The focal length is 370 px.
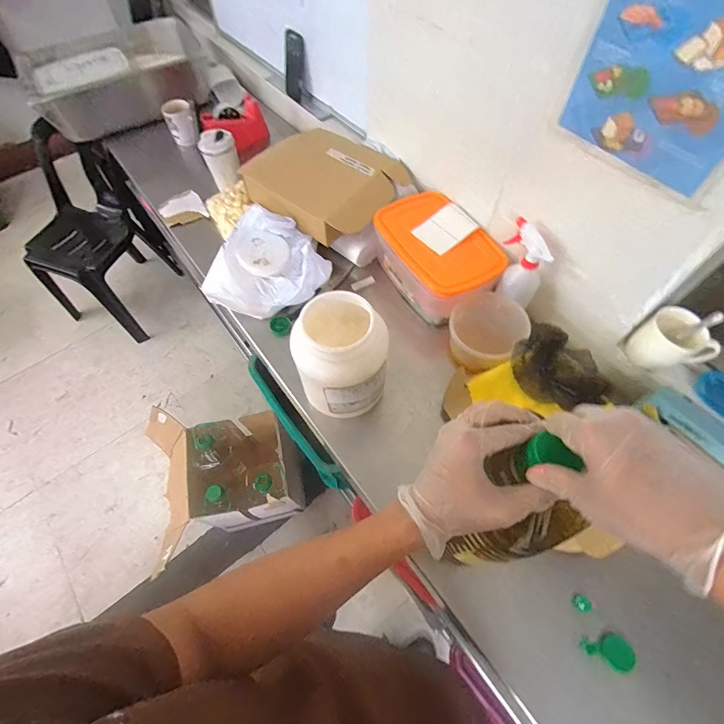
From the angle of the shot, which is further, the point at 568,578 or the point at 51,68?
the point at 51,68

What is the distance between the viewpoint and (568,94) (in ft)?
1.757

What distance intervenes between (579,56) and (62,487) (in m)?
2.163

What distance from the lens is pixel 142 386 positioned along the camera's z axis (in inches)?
73.09

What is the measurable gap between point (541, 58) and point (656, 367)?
53.6 cm

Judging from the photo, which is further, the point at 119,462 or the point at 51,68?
the point at 119,462

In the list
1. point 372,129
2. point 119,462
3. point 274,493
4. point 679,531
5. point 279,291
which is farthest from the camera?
point 119,462

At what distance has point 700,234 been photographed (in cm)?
49.1

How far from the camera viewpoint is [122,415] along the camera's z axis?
1.778 metres

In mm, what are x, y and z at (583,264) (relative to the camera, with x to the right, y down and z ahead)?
(389, -171, 658)

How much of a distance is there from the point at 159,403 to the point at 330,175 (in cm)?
138.8

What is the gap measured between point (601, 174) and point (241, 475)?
4.267ft

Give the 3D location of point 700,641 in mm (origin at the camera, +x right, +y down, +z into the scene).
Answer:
(489, 404, 540)

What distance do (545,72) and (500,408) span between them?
1.741 feet

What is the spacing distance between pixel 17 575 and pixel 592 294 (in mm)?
2086

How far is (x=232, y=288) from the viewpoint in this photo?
0.825 metres

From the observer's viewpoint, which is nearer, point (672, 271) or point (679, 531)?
point (679, 531)

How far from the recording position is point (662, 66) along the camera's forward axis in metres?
0.433

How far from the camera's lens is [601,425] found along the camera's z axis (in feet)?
0.851

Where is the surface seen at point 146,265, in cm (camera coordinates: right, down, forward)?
(-123.9, -55.3, 214.5)

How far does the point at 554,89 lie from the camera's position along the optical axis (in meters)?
0.551

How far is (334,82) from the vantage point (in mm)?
1062

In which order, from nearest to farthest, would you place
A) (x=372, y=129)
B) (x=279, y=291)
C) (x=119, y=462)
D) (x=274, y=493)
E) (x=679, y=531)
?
1. (x=679, y=531)
2. (x=279, y=291)
3. (x=372, y=129)
4. (x=274, y=493)
5. (x=119, y=462)
